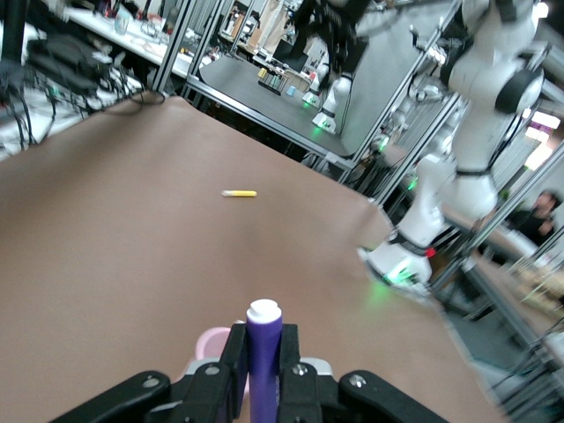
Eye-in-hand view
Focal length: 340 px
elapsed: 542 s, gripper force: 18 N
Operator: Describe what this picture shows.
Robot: A black gripper holds a purple marker-like object with a white end above a brown tabletop, with a small yellow object on the table and white robot arms in the background of a lab-like space.
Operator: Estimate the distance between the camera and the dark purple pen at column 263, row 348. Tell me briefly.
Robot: 14.5 centimetres from the camera.
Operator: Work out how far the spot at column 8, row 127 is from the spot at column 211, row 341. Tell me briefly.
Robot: Straight line: 69.6 centimetres.
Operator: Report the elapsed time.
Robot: 542 s
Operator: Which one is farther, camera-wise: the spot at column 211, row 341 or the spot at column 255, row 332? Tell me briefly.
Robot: The spot at column 211, row 341 is the farther one.
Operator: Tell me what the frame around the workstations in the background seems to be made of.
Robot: The frame seems to be made of metal.
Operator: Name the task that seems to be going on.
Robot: Picking up or placing a marker-like object
